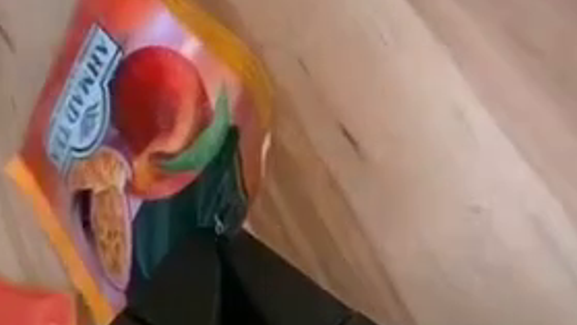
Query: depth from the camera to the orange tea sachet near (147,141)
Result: 4.9 inches
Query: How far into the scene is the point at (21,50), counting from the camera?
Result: 6.1 inches
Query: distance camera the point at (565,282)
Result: 4.0 inches
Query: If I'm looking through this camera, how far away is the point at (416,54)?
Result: 4.5 inches
